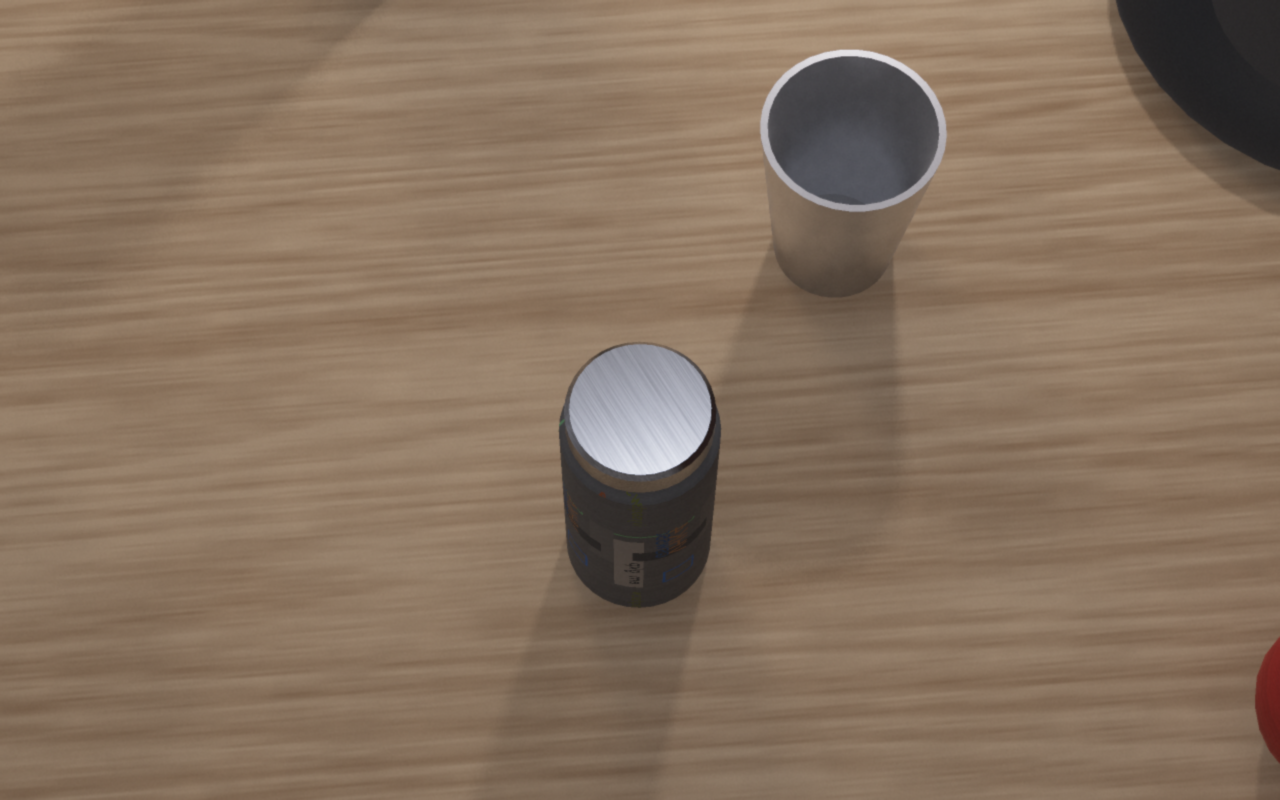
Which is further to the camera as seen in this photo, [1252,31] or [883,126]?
[1252,31]

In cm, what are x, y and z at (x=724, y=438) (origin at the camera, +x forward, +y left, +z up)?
(100.1, -3.7, -1.7)

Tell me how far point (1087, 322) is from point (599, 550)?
10.36 inches

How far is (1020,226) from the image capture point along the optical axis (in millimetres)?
1044

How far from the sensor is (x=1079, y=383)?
1.012 m

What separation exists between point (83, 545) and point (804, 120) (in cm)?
36.1

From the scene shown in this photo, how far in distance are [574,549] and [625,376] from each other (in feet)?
0.382

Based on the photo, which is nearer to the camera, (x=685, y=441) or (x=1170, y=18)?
(x=685, y=441)

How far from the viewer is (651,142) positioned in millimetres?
1060

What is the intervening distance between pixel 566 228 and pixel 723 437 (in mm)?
125

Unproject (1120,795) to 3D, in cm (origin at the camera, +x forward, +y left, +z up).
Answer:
(93.8, -19.8, -16.3)

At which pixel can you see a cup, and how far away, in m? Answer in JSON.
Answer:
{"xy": [848, 157], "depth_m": 1.020}

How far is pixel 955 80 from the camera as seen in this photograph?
1.075m

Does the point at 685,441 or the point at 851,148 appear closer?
the point at 685,441

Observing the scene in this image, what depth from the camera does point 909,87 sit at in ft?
3.150

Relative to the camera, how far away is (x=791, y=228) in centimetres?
97.3

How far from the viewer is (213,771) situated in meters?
0.940

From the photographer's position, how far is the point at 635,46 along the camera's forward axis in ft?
3.547
